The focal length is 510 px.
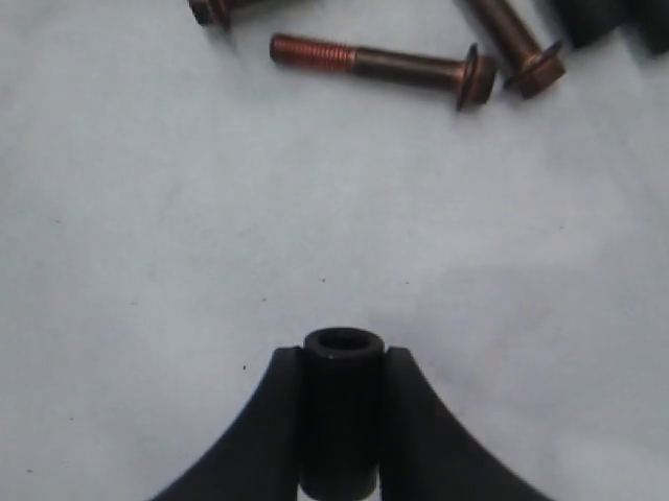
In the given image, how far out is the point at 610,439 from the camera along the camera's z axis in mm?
199

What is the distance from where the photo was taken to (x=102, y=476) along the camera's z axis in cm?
21.9

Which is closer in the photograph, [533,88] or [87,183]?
[533,88]

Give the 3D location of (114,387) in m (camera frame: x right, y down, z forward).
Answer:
(-0.091, 0.064, 0.210)

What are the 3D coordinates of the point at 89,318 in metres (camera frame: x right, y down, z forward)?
(-0.099, 0.035, 0.205)

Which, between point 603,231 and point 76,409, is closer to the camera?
point 603,231

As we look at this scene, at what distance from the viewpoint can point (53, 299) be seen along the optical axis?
0.670ft

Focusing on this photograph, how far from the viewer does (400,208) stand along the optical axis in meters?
0.18

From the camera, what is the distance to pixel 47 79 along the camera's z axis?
0.18 m

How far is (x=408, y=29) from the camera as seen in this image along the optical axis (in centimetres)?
16.9

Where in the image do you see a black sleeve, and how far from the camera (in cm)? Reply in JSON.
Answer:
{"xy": [340, 418], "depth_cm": 10.6}

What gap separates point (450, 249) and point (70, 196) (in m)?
0.14

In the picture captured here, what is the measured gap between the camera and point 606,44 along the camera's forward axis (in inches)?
6.50

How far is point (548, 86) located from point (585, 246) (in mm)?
60

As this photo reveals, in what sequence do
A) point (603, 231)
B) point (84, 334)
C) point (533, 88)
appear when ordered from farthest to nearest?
point (84, 334), point (603, 231), point (533, 88)

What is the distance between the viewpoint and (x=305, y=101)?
0.584 ft

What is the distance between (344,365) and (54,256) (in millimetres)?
148

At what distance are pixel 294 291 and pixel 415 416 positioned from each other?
0.376 ft
